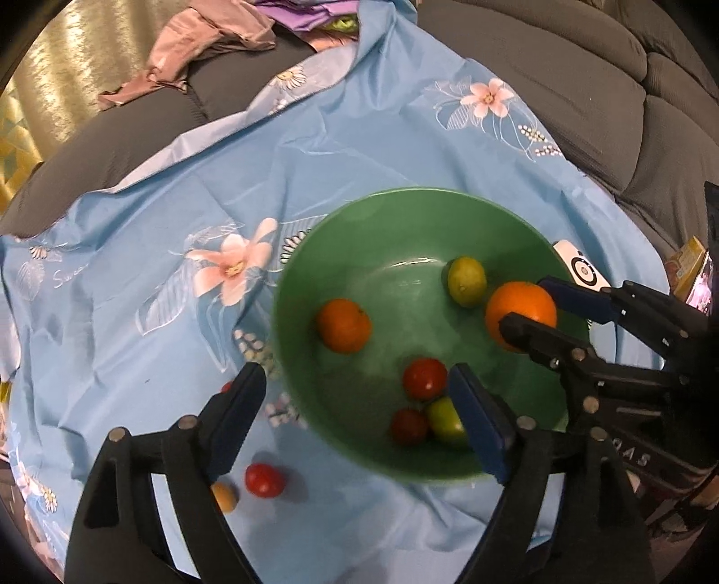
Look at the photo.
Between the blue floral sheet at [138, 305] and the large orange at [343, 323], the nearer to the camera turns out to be the large orange.
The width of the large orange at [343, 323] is 4 centimetres.
